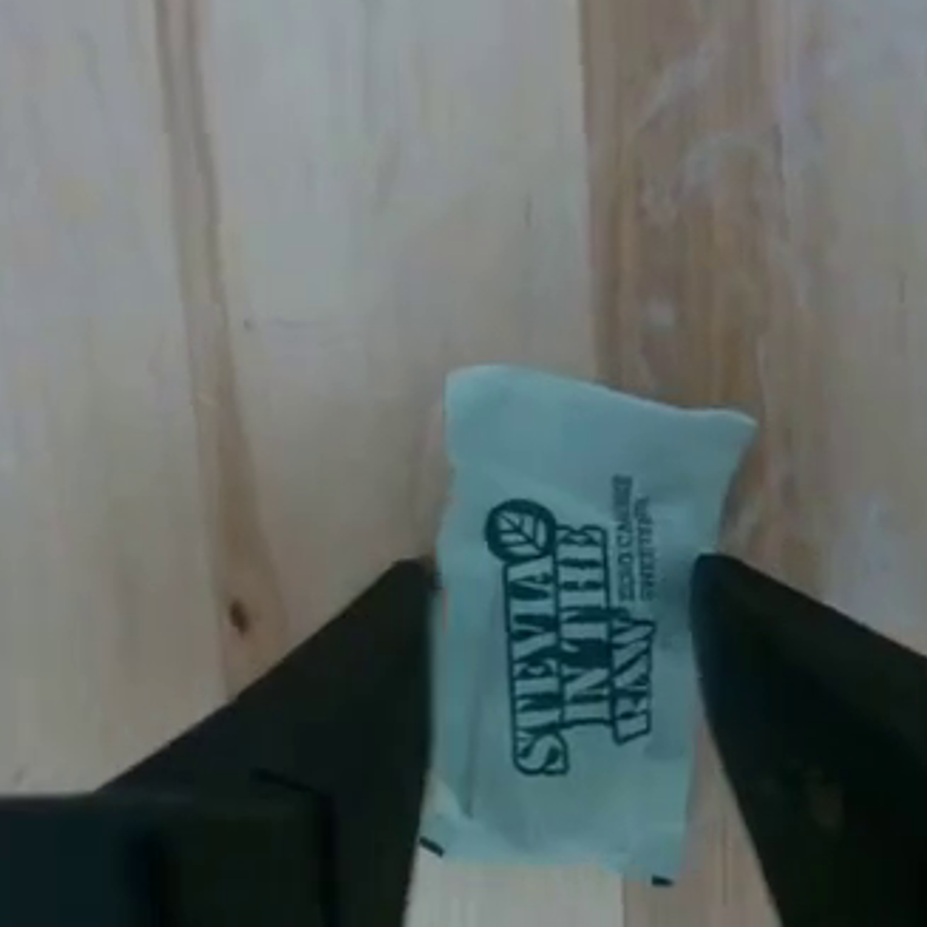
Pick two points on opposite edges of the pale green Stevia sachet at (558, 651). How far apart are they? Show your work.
Physical size ≈ 5.5 cm
Opposite edges: (523, 858), (604, 386)
Apparent size = √((604 - 523)² + (858 - 386)²) = 479 px
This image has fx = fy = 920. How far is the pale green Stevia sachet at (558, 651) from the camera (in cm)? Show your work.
Distance = focal length · physical size / apparent size = 920 · 5.5 / 479 = 10.6 cm
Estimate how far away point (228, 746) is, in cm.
6.3
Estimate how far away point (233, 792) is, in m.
0.057
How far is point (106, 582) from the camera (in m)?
0.109
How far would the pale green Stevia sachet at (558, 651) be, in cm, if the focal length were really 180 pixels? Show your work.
Distance = focal length · physical size / apparent size = 180 · 5.5 / 479 = 2.1 cm
